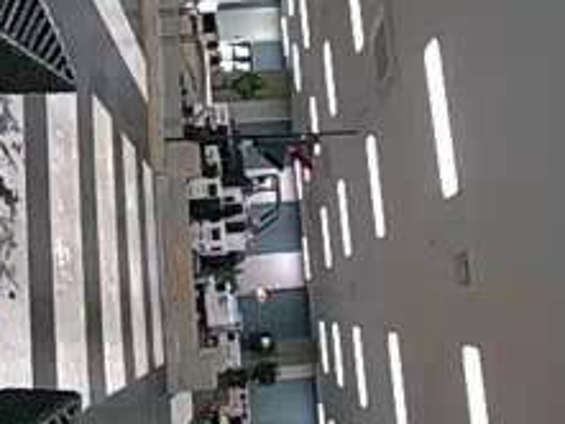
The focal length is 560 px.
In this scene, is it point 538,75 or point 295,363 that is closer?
point 538,75

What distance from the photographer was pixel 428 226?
16.416 feet

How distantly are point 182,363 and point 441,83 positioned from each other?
430.9 cm

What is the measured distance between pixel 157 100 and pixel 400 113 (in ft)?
9.66

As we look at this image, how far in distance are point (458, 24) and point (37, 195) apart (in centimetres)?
307.1

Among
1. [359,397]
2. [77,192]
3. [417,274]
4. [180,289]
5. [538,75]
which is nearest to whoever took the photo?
[538,75]

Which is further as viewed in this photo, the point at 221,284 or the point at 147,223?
the point at 221,284

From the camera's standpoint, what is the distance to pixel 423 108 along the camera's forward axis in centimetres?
496.4

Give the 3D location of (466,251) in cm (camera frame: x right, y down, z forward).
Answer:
(138.3, 30.0, 417.2)

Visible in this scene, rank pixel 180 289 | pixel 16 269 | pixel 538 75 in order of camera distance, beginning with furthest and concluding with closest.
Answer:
pixel 180 289, pixel 538 75, pixel 16 269

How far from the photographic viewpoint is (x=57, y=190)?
3.25 meters

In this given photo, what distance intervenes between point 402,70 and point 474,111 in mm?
1725

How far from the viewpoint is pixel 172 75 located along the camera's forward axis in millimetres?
7902

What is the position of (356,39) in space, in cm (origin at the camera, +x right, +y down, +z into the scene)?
(94.7, -220.7, 721.9)

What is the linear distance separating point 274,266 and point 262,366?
2169 mm

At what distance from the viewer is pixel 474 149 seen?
392.7 cm

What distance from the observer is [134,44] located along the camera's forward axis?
6.13 meters

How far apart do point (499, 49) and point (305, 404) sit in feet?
32.38

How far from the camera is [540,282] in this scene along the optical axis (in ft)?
10.22

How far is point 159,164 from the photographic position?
6691mm

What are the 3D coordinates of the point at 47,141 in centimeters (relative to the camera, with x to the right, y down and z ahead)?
(-132.2, -39.4, 312.7)

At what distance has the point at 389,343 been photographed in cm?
665.6

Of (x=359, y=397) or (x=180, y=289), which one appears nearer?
(x=180, y=289)
